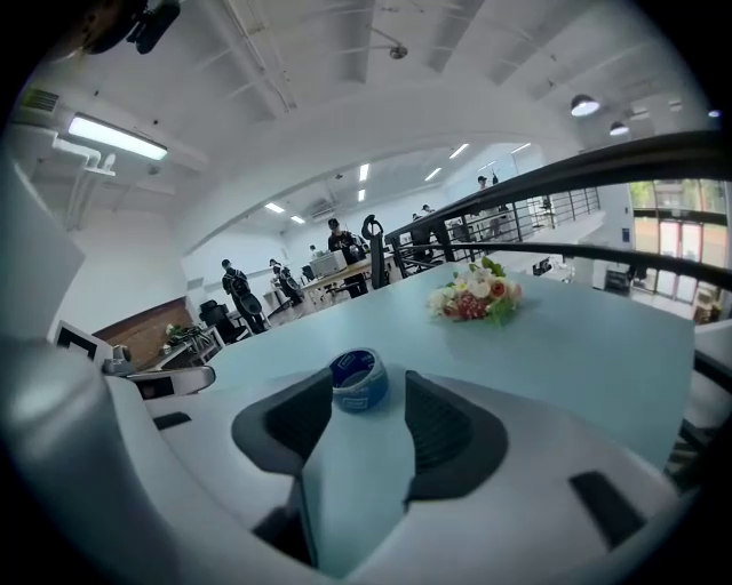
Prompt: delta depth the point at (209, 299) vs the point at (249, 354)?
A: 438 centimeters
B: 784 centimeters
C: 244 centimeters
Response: C

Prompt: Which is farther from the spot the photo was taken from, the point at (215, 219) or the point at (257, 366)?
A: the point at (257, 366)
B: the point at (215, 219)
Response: B

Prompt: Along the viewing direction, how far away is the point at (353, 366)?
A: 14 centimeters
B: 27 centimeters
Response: B

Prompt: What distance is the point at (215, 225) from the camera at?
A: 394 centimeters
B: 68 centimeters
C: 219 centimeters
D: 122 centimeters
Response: C

